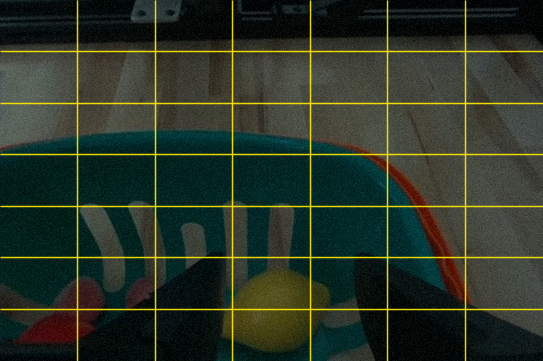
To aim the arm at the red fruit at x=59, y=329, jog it 10.3cm to the left and 6.0cm down.
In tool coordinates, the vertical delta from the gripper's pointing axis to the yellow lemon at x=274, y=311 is 6.0cm down.
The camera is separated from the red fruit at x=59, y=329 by 17.4cm.
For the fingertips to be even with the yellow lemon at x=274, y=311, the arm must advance 6.1cm.
